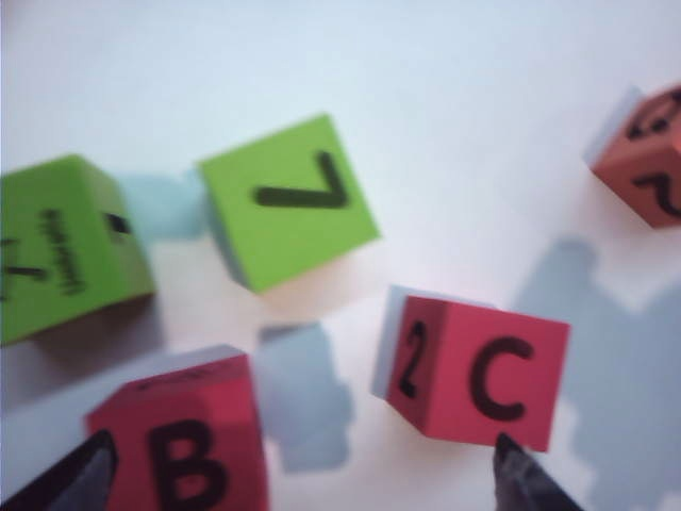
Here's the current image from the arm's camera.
Input: Pixel column 77, row 334 — depth?
Output: 7.8 inches
Input: Distance of pixel column 73, row 275 from the lens?
Output: 6.0 inches
Input: Depth reading at pixel column 420, row 422?
Output: 7.0 inches
Input: Give the depth of pixel column 351, row 68 relative to the camera.
Output: 8.9 inches
Input: Tell me the distance from the viewpoint to pixel column 139, row 120.
Output: 8.1 inches
Input: is pixel column 643, row 430 closer than 7.1 inches to the camera
Output: no
